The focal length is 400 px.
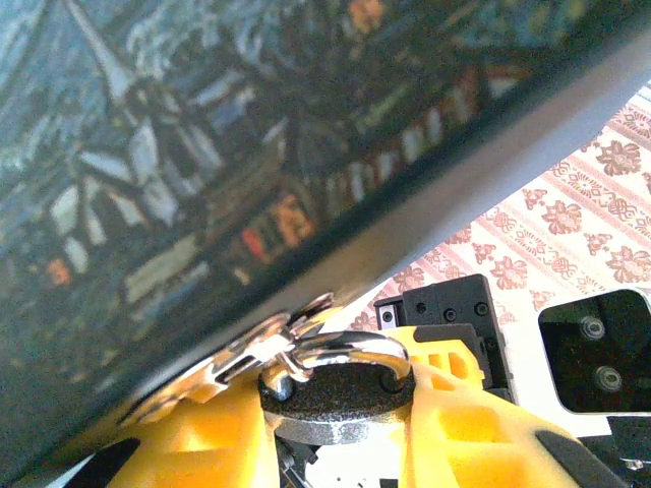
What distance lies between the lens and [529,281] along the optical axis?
747 millimetres

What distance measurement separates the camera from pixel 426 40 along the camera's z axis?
0.047m

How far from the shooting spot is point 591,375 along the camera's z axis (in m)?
0.149

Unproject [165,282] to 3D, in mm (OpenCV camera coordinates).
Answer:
(-21, 5, 50)

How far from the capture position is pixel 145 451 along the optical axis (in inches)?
2.38

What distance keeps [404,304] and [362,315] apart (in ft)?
1.983

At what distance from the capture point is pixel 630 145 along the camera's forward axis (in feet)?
2.336

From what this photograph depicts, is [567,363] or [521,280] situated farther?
[521,280]

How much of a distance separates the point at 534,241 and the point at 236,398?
0.792 m

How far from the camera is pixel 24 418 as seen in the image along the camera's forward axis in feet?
0.176

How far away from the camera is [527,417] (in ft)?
0.221

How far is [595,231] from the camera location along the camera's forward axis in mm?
716

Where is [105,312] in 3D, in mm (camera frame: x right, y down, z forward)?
(-29, 9, 51)

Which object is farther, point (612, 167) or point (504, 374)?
point (612, 167)

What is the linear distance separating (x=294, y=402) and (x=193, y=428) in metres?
0.018

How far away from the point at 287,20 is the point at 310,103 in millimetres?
11

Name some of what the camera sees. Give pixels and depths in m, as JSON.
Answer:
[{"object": "silver metal hasp", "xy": [245, 356], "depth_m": 0.067}, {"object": "dark round metal padlock", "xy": [332, 395], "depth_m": 0.077}]

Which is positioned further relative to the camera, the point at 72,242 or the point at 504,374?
the point at 504,374
